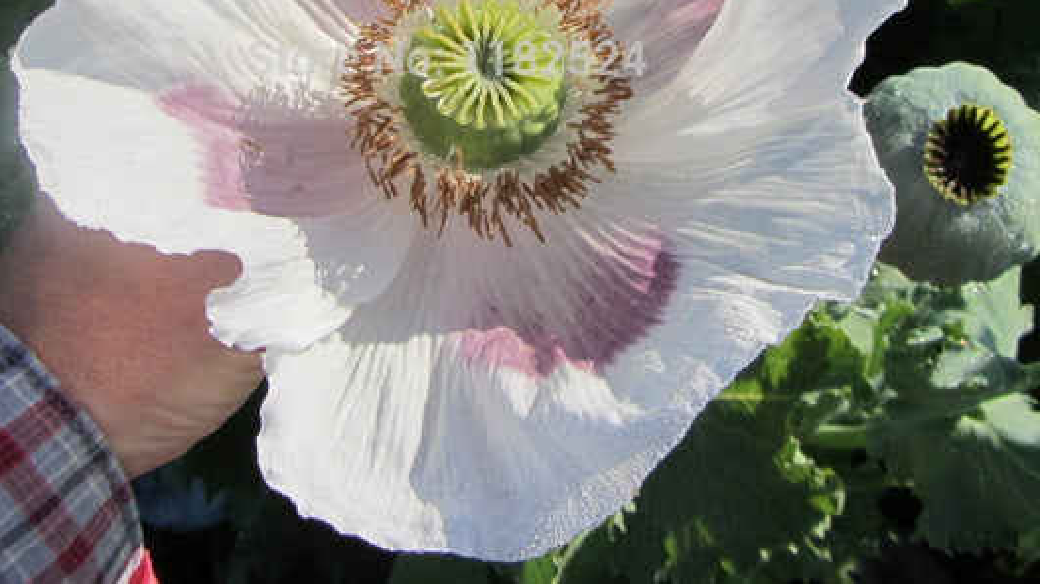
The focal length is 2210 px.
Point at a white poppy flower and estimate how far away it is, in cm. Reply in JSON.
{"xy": [488, 81], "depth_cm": 35.9}
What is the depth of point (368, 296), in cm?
34.2
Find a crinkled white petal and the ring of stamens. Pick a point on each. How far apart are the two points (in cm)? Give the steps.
Crinkled white petal: at (573, 415), depth ≈ 32.4 cm
Ring of stamens: at (486, 91), depth ≈ 35.8 cm
Difference in the image plane ≈ 4.9 cm
Depth difference = 35.8 - 32.4 = 3.4 cm
Distance = sqrt(difference in the image plane^2 + depth difference^2) = sqrt(4.9^2 + 3.4^2) = 6.0 cm
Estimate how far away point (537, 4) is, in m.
0.366
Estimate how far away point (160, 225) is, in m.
0.323
